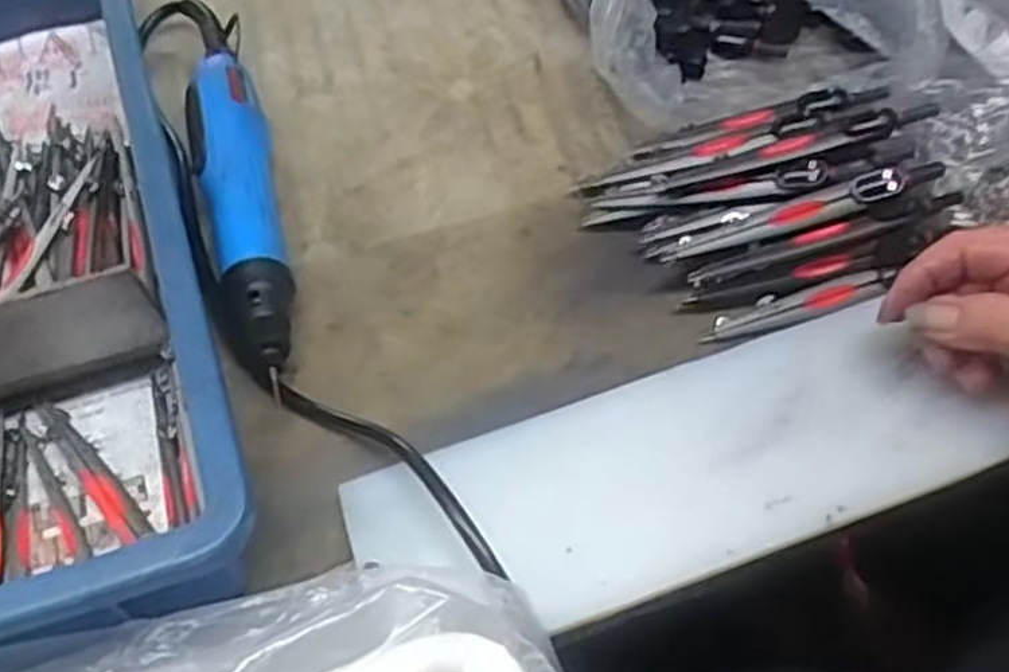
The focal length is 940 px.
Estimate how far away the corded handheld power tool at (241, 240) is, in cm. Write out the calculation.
Edge pixels: (214, 53), (268, 381)
Real span across the view ≈ 16.9 cm
Span in pixels = √((268 − 214)² + (381 − 53)²) = 332 px
Distance from the camera = focal length × real span ÷ span in pixels = 940 × 16.9 ÷ 332 = 47.8 cm
